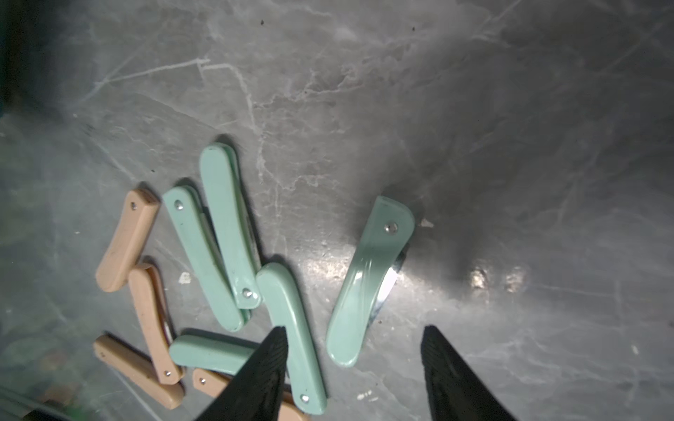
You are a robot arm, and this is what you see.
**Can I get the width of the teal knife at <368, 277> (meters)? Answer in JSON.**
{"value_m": 0.024}

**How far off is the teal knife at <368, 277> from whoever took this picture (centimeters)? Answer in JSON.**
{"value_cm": 12.5}

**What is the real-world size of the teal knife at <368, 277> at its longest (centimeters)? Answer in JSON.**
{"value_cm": 9.8}

